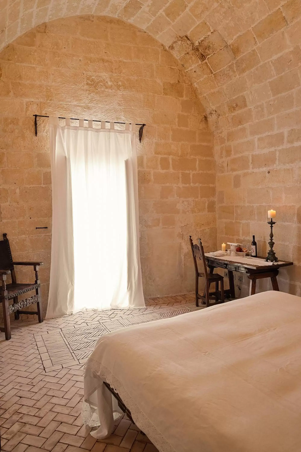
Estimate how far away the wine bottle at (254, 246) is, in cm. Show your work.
Edge pixels: (253, 235), (253, 257)
Real size: about 30.8 cm
Size in pixels = 257 - 235 = 22 px
Focal length: about 320 px
Depth = focal length * real size / size in pixels = 320 * 30.8 / 22 = 448.0 cm
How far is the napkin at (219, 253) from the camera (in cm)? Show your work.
Edge pixels: (211, 253), (226, 253)
Real size: about 22.2 cm
Size in pixels = 226 - 211 = 15 px
Depth = focal length * real size / size in pixels = 320 * 22.2 / 15 = 473.6 cm
